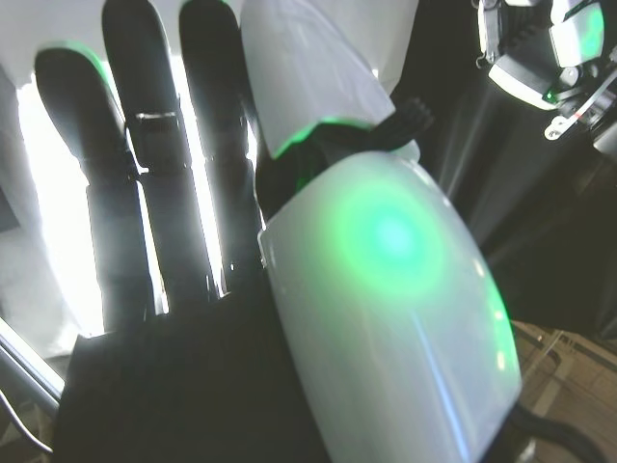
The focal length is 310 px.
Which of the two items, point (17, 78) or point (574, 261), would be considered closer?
point (17, 78)

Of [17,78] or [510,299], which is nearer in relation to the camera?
[17,78]

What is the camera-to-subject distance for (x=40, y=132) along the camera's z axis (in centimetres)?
29.9

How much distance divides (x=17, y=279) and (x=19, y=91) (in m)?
0.450

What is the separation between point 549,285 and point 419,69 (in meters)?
0.685

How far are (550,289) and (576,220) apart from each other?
211 mm

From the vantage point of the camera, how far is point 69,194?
1.207ft

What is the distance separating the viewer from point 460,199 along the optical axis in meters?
0.803

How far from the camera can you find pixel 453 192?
31.43 inches

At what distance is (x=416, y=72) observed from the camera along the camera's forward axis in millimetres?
624

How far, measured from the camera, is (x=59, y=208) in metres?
0.373

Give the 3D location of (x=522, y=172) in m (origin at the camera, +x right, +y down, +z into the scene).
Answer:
(0.521, -0.189, 0.739)

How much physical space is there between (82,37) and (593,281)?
1160mm

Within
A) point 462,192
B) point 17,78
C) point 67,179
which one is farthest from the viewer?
point 462,192

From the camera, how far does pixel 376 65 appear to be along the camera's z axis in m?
0.528

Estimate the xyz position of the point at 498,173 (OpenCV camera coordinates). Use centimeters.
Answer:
(46.9, -18.9, 75.2)

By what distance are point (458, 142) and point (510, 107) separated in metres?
0.131

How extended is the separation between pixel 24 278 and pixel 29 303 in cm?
5.1

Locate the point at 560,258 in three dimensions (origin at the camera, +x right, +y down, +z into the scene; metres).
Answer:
(0.674, 0.028, 0.800)

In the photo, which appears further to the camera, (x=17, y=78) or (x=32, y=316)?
(x=32, y=316)

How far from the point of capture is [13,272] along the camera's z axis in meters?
0.541

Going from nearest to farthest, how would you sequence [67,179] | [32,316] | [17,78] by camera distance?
1. [17,78]
2. [67,179]
3. [32,316]

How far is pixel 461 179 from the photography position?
2.560 feet
